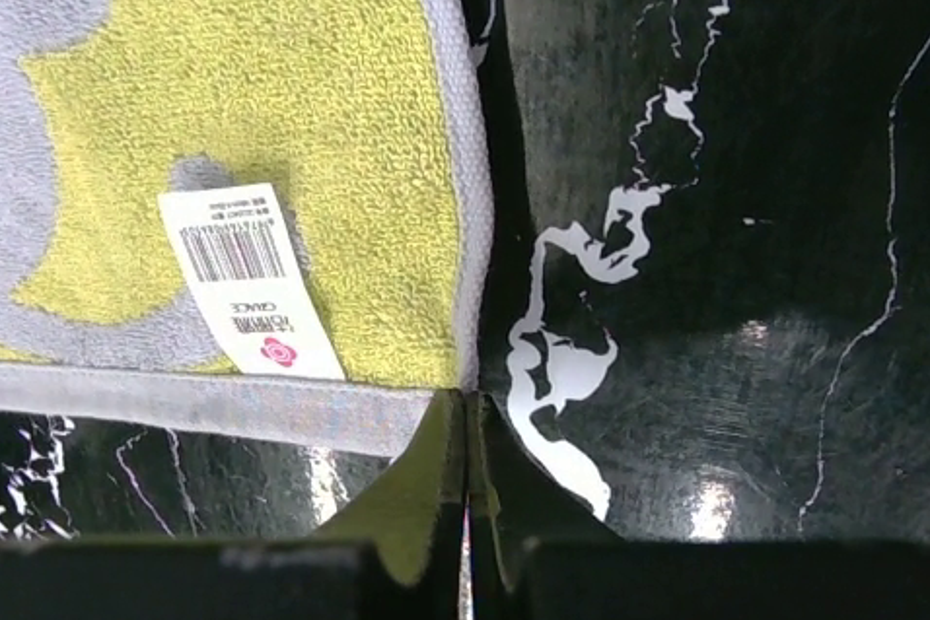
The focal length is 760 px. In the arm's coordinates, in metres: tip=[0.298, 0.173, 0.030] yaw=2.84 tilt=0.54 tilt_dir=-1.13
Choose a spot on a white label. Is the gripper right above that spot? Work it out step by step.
White label: pixel (226, 234)
Going straight down, the gripper lands at: (504, 356)
Error right in the image ≈ -0.059 m
Error up in the image ≈ 0.026 m
Image right, in the arm's axes = (cos(yaw), sin(yaw)) = (cos(2.84), sin(2.84)) = (-0.955, 0.297)
Image up, in the arm's axes = (-sin(yaw), cos(yaw)) = (-0.297, -0.955)
Move = error right × image right + error up × image up = -0.059 × (-0.955, 0.297) + 0.026 × (-0.297, -0.955) = (0.049, -0.042) m
Goal = tip + move = (0.298, 0.173) + (0.049, -0.042) = (0.347, 0.131) m
Distance to move = √(0.049² + (-0.042)²) = 0.065 m
Lined up (within 0.02 m)? 0.065 ≥ 0.02, so no
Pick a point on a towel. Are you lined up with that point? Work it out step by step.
Towel: pixel (98, 26)
Going straight down, the gripper lands at: (504, 356)
Error right in the image ≈ -0.085 m
Error up in the image ≈ 0.067 m
Image right, in the arm's axes = (cos(yaw), sin(yaw)) = (cos(2.84), sin(2.84)) = (-0.955, 0.297)
Image up, in the arm's axes = (-sin(yaw), cos(yaw)) = (-0.297, -0.955)
Move = error right × image right + error up × image up = -0.085 × (-0.955, 0.297) + 0.067 × (-0.297, -0.955) = (0.061, -0.089) m
Goal = tip + move = (0.298, 0.173) + (0.061, -0.089) = (0.359, 0.084) m
Distance to move = √(0.061² + (-0.089)²) = 0.108 m
Lined up (within 0.02 m)? 0.108 ≥ 0.02, so no
